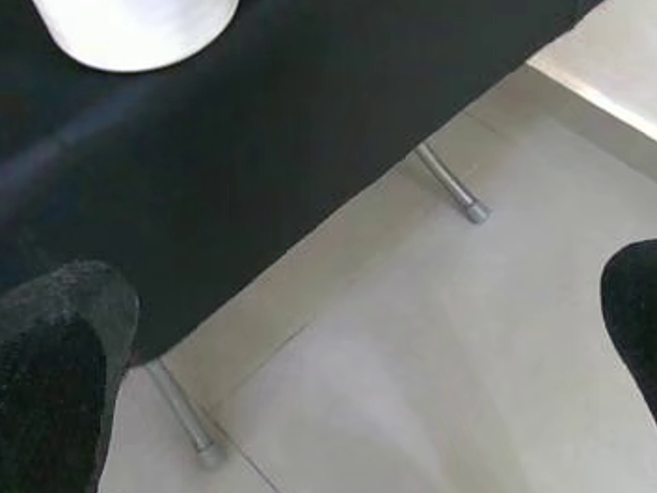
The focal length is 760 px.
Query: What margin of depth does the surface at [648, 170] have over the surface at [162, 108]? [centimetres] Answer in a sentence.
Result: It's 81.3 centimetres deeper.
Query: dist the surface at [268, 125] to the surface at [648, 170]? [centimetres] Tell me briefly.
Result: Best guess: 90.6 centimetres.
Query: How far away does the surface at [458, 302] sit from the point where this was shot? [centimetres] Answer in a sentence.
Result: It's about 99.9 centimetres away.
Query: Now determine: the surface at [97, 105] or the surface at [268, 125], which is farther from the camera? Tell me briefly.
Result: The surface at [268, 125], by depth.
